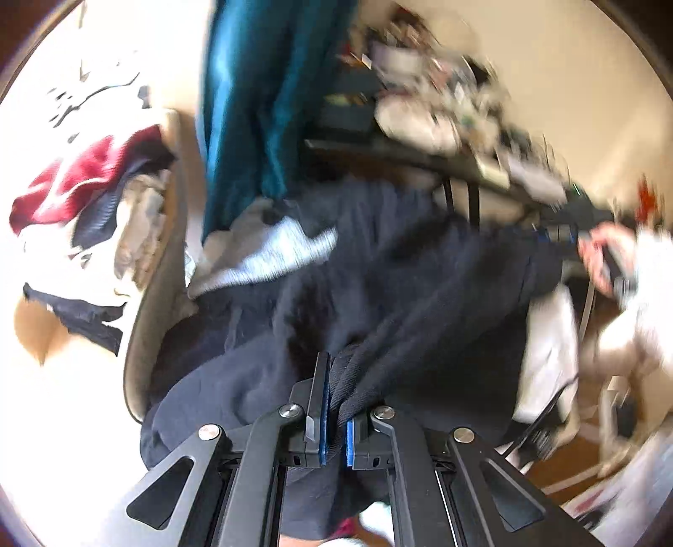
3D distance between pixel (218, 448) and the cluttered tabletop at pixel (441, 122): 633 mm
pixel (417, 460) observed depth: 53 mm
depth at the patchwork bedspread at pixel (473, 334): not in this picture
